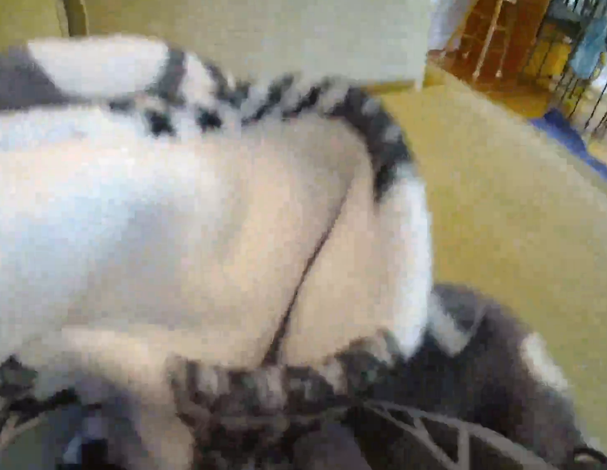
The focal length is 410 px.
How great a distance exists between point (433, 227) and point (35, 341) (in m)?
0.335

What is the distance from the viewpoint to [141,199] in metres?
0.102

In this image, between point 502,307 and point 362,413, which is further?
point 502,307

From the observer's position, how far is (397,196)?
0.113 m

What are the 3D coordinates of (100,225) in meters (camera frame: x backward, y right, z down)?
(-0.095, -0.050, -0.003)

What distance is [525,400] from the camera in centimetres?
10.2

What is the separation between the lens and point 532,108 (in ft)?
9.958

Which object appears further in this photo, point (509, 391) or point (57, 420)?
point (509, 391)

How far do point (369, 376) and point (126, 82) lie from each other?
0.383 feet

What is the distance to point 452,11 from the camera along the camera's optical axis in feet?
10.711

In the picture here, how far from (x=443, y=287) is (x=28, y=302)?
120 millimetres

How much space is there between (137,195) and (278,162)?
4.8 centimetres

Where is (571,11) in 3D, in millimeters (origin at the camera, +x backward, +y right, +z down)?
(-2611, 1797, -1483)

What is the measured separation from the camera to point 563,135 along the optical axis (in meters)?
2.584

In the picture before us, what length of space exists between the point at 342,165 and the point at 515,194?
1.264 ft

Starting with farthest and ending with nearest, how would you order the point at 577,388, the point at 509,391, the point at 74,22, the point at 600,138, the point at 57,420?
the point at 600,138, the point at 74,22, the point at 577,388, the point at 509,391, the point at 57,420

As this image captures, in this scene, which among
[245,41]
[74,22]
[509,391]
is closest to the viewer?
[509,391]

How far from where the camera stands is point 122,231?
0.099 metres

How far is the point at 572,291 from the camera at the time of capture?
0.353 m

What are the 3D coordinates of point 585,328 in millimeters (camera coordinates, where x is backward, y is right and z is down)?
(-323, 228, 70)

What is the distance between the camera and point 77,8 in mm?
458

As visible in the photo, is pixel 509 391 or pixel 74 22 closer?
pixel 509 391

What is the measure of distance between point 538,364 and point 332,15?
2.029 ft
